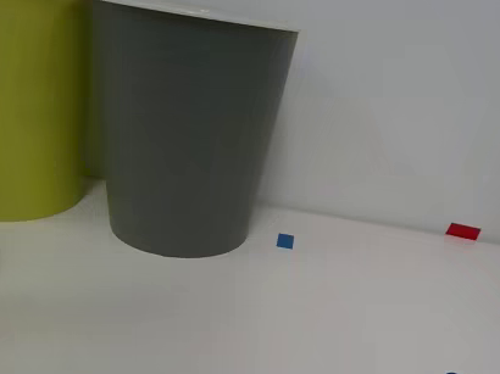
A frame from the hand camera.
**Question:** What's the distance from my viewpoint to the gray bin?
a. 11.3 cm b. 42.8 cm c. 27.5 cm d. 17.6 cm
**Answer:** b

**Question:** Teleop here, how wide is the gray bin so I can set the jaws?
a. 16.1 cm b. 26.5 cm
**Answer:** a

